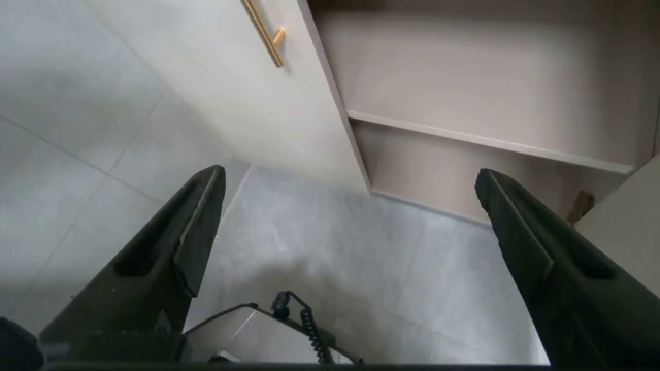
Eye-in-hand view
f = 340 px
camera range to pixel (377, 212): 886 mm.
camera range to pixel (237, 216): 1005 mm.
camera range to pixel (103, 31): 549 mm.
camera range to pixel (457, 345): 727 mm.
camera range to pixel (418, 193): 747 mm.
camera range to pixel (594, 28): 505 mm.
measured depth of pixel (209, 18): 417 mm.
